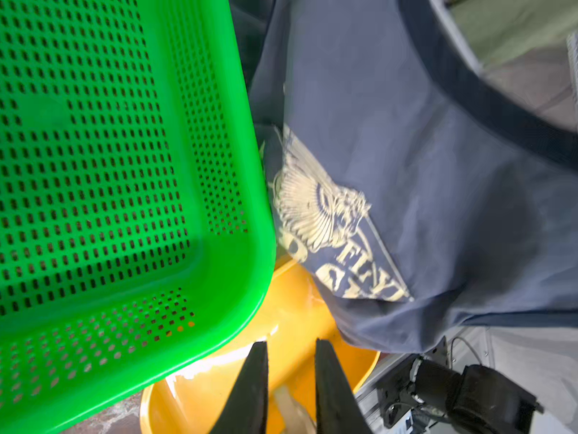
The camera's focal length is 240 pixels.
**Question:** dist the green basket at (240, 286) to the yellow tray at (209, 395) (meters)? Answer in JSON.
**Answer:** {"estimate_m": 0.138}

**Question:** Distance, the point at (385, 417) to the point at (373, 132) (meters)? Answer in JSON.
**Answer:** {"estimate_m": 0.418}

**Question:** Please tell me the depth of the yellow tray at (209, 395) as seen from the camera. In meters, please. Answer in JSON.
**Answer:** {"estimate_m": 0.248}

